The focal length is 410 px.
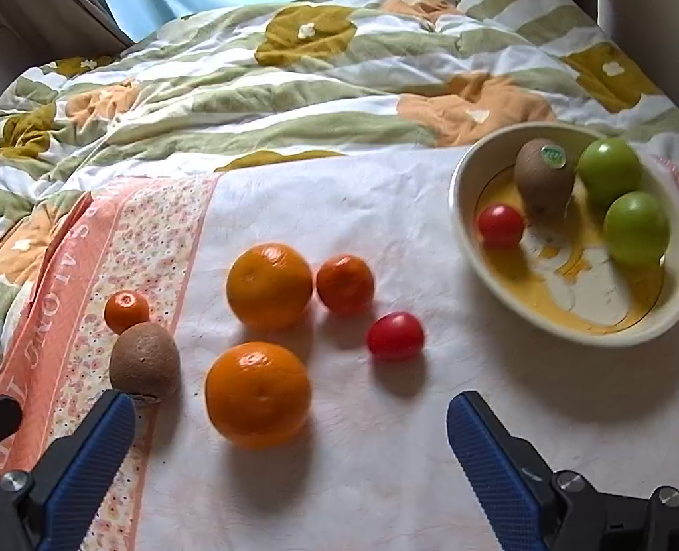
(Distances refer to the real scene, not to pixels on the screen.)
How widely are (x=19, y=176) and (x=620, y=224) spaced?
1.131m

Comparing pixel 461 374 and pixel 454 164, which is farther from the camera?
pixel 454 164

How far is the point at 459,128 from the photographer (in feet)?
2.010

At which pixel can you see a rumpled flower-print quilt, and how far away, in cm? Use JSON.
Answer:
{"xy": [287, 96], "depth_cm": 73.3}

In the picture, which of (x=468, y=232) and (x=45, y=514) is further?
(x=468, y=232)

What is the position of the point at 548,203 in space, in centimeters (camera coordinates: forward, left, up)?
(26.0, -15.0, 5.1)

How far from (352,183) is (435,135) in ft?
1.132

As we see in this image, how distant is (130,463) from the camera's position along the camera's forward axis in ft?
0.762

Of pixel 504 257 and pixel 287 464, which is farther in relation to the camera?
pixel 504 257

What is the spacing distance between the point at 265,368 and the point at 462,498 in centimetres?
13.2

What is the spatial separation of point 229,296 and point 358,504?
152 millimetres

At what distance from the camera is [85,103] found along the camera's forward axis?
0.867 m

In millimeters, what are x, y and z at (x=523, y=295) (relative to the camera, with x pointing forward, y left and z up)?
(249, -122, -12)

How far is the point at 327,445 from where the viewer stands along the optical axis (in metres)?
0.225

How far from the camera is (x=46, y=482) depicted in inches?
2.36

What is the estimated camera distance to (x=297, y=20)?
0.839 m

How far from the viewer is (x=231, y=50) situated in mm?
880

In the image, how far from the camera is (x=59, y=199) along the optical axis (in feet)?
2.474
